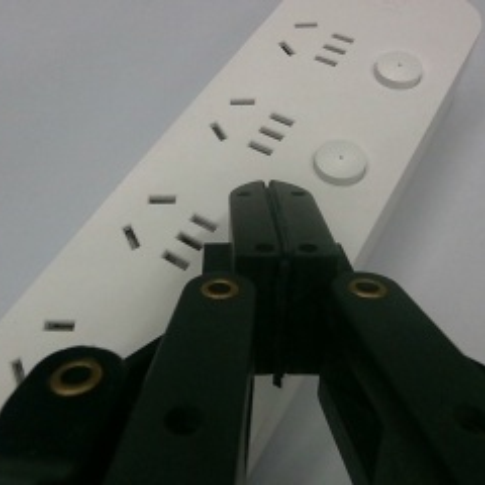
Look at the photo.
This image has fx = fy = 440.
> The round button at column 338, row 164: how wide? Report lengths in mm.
14 mm
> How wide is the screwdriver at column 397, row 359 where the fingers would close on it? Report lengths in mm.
no screwdriver visible
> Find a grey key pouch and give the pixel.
grey key pouch not visible
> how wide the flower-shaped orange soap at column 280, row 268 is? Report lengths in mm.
no flower-shaped orange soap visible
